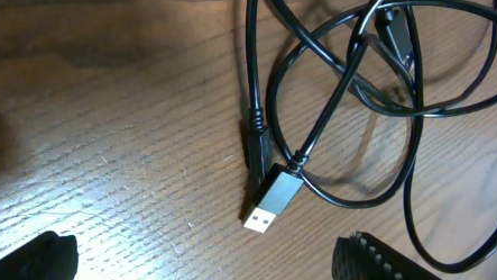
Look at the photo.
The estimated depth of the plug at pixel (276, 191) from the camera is 7 inches.
